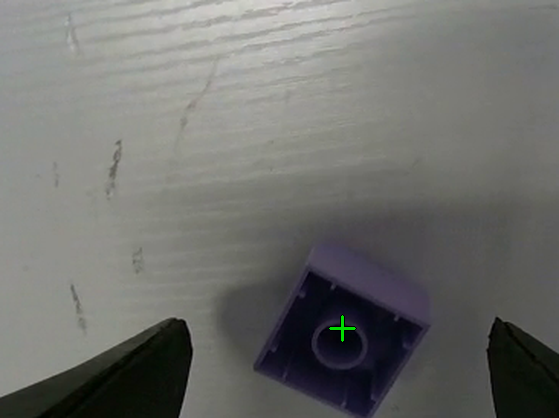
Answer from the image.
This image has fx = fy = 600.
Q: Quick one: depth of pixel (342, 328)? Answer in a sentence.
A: It's roughly 0.145 m from the lens.
